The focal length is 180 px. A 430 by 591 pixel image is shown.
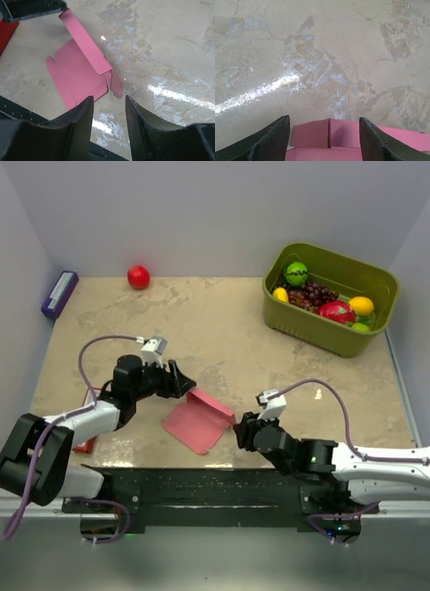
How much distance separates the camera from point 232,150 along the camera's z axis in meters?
0.079

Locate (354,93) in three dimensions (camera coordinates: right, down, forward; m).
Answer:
(0.049, 0.019, 0.279)

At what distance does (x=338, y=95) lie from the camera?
263mm

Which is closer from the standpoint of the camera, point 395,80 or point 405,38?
point 395,80

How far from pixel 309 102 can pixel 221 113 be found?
9.8 centimetres

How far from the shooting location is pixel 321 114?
9.50 inches

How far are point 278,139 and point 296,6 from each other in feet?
0.676

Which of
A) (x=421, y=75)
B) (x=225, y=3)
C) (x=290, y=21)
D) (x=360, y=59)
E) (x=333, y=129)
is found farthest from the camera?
(x=421, y=75)

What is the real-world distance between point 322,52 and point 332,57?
18mm

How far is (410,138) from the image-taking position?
18.8 cm

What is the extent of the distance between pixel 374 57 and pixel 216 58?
0.237 metres

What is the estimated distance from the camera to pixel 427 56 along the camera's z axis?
0.421 metres

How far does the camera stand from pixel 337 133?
151 millimetres

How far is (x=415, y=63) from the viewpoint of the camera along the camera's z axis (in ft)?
1.260

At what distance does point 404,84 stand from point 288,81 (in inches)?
9.13

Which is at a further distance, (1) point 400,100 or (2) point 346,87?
(1) point 400,100

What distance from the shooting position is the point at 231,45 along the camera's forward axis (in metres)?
0.208

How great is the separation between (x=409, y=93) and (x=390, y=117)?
0.081 metres

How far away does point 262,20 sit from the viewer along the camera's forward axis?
234 millimetres

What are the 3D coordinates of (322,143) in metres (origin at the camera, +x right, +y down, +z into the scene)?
(0.000, 0.053, 0.152)

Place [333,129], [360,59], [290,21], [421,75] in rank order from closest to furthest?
[333,129] → [290,21] → [360,59] → [421,75]

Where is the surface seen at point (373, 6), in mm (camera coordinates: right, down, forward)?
(100, -144, 358)

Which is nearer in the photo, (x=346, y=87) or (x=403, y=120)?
(x=346, y=87)
